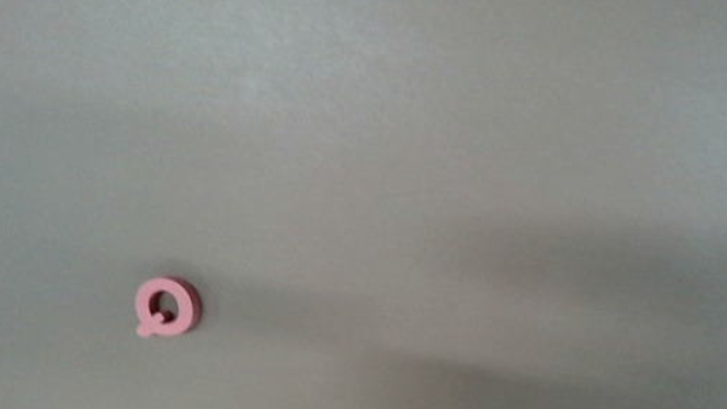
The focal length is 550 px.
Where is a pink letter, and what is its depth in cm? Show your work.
Location: (155, 322)
Edge pixels: (135, 308), (201, 304)
Size in the image = √((201 - 135)² + (308 - 304)²) = 66 px
Physical size ≈ 3.5 cm
Distance from the camera = focal length · physical size / size in the image = 550 · 3.5 / 66 = 29.2 cm
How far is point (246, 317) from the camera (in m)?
0.295
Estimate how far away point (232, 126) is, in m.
0.275
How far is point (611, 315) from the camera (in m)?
0.273
